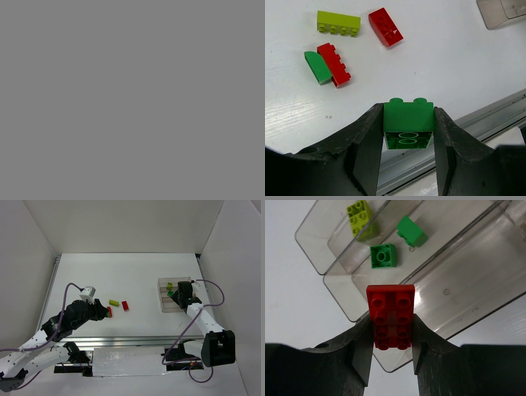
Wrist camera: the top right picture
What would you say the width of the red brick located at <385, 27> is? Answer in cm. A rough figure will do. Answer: 4 centimetres
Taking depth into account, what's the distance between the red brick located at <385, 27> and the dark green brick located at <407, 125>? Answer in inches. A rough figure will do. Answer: 11 inches
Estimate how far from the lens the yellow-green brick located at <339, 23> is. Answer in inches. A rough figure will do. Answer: 13 inches
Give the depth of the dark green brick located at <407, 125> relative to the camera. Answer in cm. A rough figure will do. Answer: 14 centimetres
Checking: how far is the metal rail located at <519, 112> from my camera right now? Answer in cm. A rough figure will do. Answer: 51 centimetres
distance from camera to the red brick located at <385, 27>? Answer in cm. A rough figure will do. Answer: 38 centimetres
